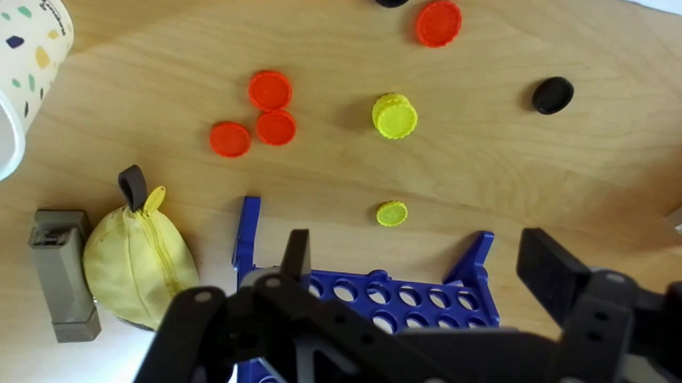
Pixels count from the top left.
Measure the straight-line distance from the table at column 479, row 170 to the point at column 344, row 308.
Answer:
It's about 0.317 m.
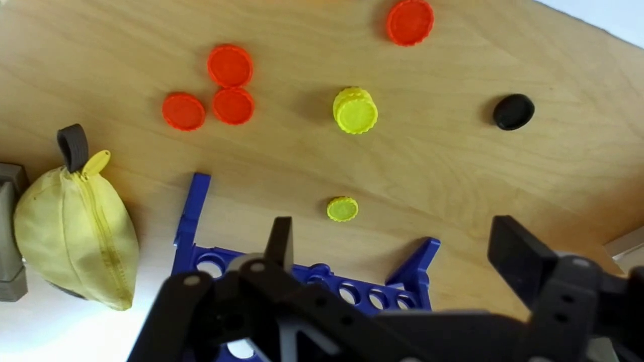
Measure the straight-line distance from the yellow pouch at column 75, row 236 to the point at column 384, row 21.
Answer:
It's about 0.309 m.
